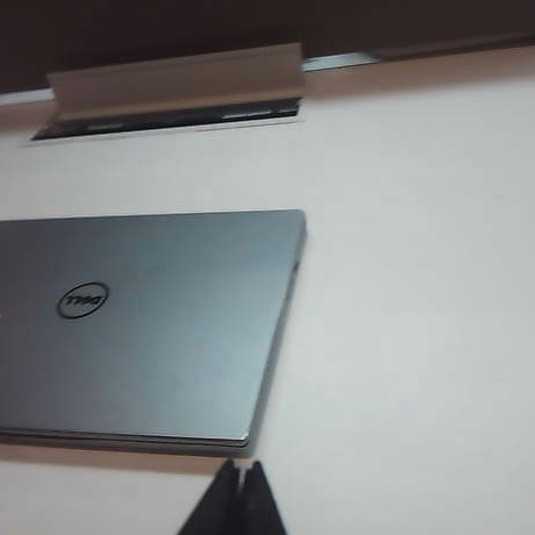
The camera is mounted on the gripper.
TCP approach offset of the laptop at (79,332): 247mm
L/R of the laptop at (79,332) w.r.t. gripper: Left
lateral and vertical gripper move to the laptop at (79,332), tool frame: Left: 154mm, down: 157mm
